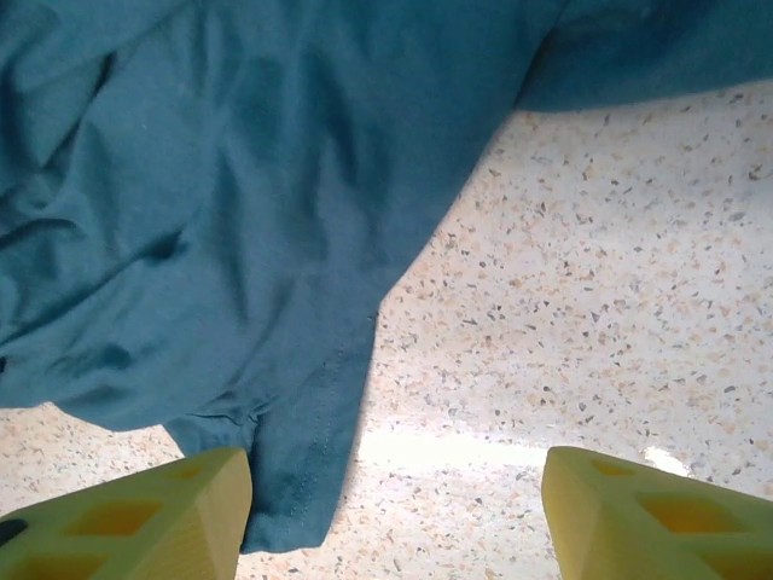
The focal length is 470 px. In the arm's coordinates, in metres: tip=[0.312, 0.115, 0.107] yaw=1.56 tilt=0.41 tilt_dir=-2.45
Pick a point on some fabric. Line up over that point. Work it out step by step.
Fabric: at (230, 172)
Going straight down, the gripper lands at: (460, 346)
Gap right in the image: about -0.095 m
Gap up in the image: about 0.071 m
Image right, in the arm's axes = (cos(yaw), sin(yaw)) = (cos(1.56), sin(1.56)) = (0.011, 1.000)
Image up, in the arm's axes = (-sin(yaw), cos(yaw)) = (-1.000, 0.011)
Move = gap right * image right + gap up * image up = -0.095 * (0.011, 1.000) + 0.071 * (-1.000, 0.011) = (-0.072, -0.094) m
Goal = tip + move = (0.312, 0.115) + (-0.072, -0.094) = (0.240, 0.021) m
Distance to move = sqrt((-0.072)^2 + (-0.094)^2) = 0.118 m
Lined up to begin with (within 0.02 m)? 0.118 >= 0.02, so no
